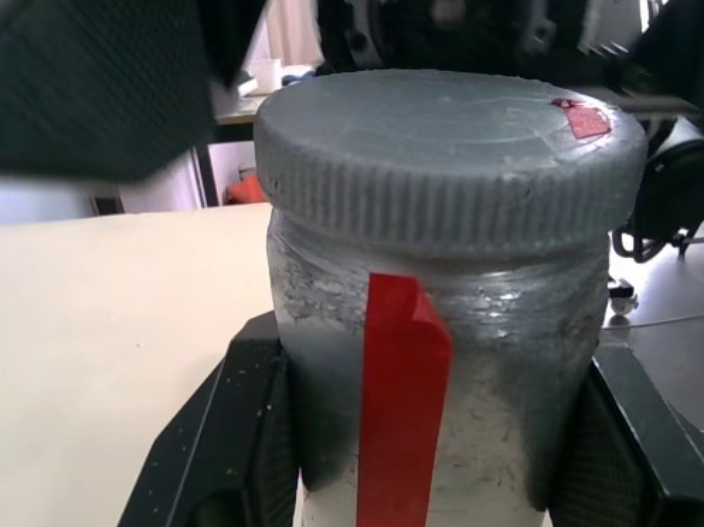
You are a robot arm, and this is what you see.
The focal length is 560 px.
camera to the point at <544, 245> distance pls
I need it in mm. ~57 millimetres
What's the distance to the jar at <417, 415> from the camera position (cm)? ~6.3 centimetres
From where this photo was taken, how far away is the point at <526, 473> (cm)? ~7.0 centimetres
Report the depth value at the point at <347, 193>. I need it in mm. ~58 millimetres
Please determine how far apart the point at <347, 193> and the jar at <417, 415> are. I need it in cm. ~2.6 centimetres
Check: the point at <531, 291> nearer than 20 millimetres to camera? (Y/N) N
